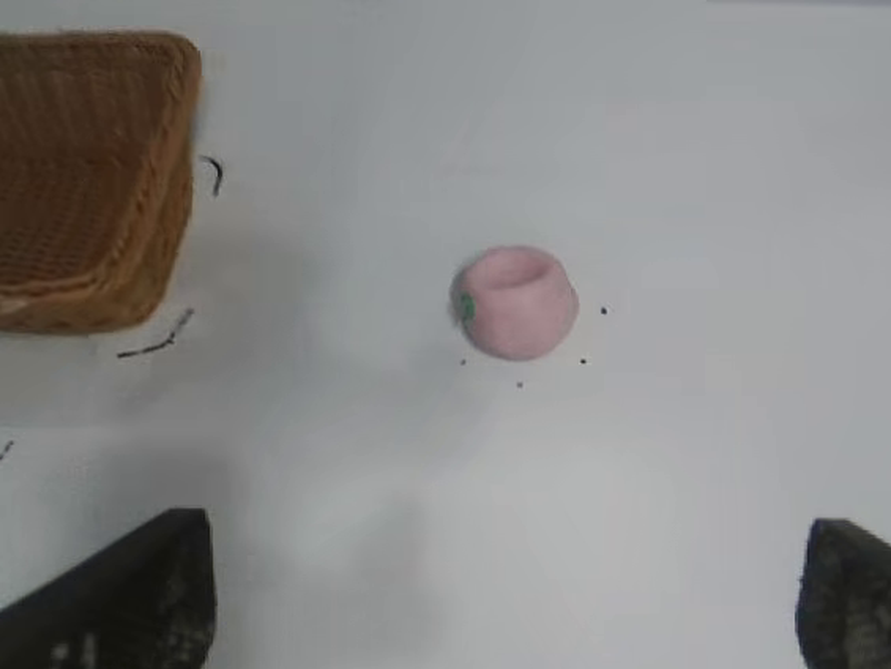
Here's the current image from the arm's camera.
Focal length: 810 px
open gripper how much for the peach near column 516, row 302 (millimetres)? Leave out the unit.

64

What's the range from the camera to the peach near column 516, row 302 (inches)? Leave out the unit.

15.8

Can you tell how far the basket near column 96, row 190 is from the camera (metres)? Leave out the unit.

0.493

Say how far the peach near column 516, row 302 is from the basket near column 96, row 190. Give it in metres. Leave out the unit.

0.279

